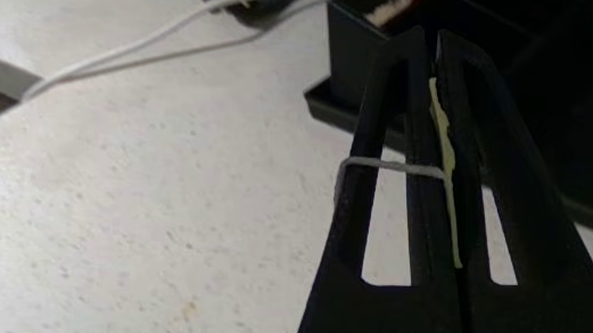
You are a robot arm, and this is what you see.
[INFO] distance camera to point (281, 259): 16.5in
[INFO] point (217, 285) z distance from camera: 16.1in
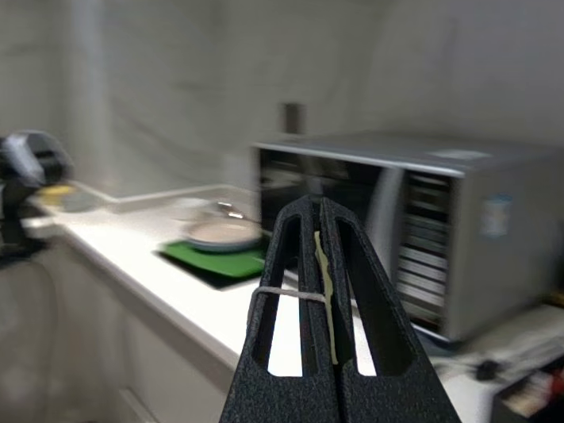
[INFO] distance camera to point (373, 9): 47.8in
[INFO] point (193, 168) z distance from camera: 71.3in
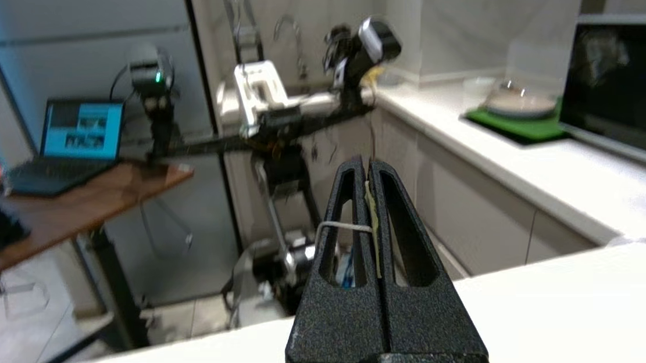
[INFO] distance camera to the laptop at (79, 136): 50.6in
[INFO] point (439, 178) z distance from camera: 48.4in
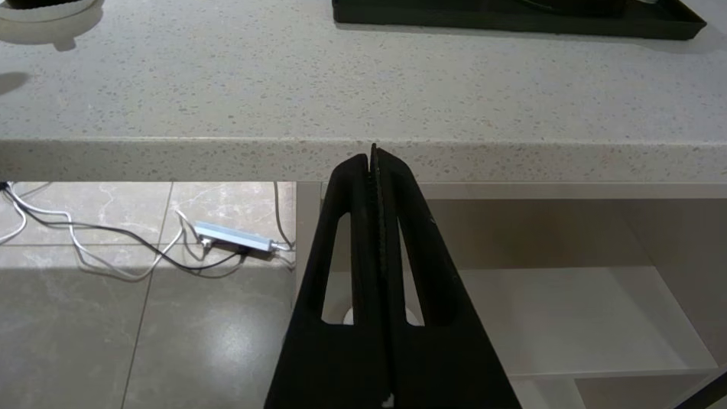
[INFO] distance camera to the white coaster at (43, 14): 15.0in
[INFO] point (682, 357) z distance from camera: 25.4in
